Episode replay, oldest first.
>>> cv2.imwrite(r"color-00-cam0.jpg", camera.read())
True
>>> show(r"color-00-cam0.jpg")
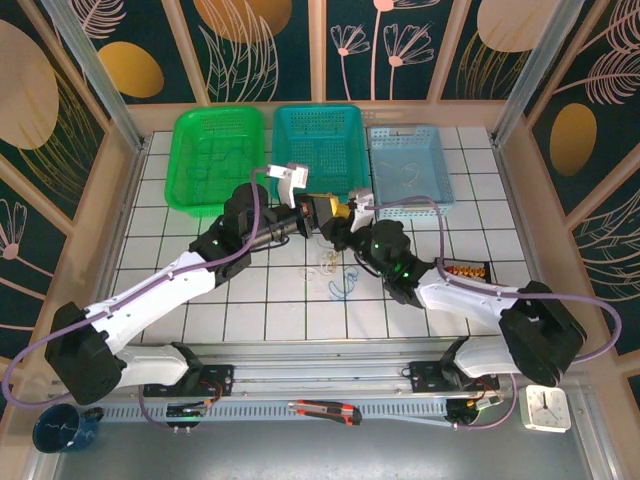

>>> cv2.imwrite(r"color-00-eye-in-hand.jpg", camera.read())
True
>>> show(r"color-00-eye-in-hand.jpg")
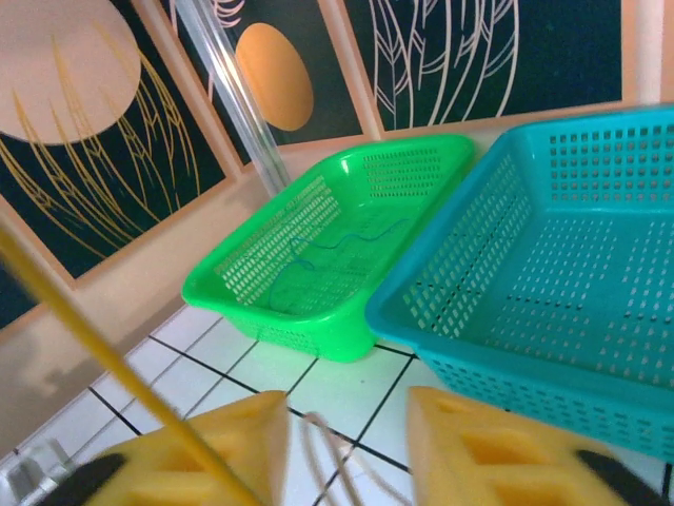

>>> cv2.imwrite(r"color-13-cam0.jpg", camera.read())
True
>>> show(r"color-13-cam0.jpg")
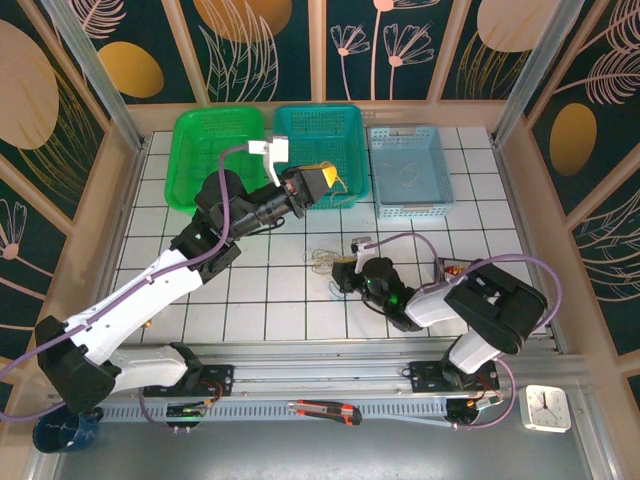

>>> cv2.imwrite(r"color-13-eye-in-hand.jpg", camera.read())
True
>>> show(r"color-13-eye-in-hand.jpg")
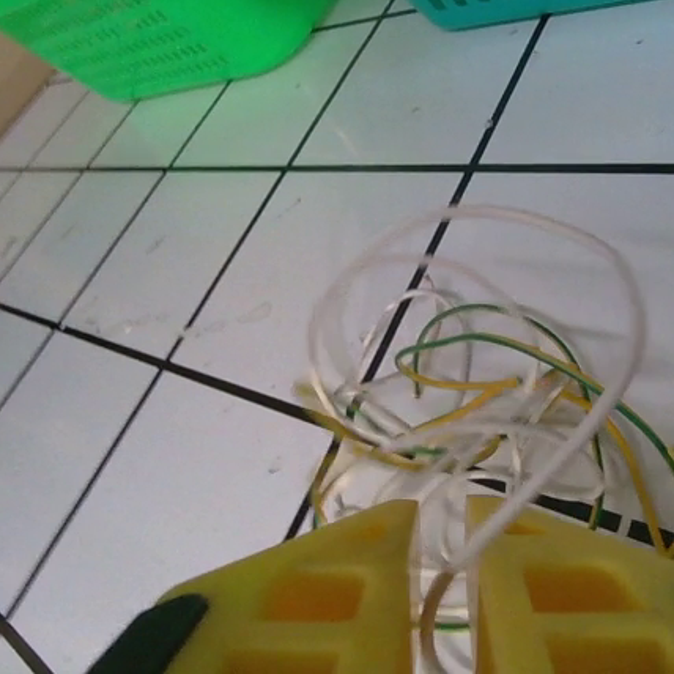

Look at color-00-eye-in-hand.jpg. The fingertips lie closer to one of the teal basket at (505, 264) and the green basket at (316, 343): the green basket.
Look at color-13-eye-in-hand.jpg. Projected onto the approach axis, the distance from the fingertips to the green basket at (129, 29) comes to 11.1 in.
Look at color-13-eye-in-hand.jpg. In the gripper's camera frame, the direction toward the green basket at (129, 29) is up.
